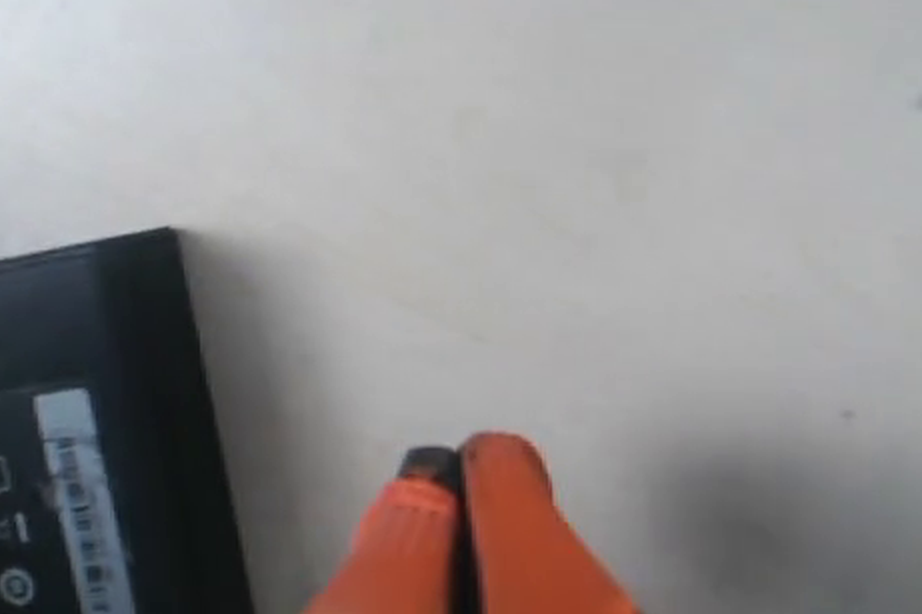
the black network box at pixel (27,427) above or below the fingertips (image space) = above
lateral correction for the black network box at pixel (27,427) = left
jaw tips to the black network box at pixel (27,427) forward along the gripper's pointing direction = 3.4 cm
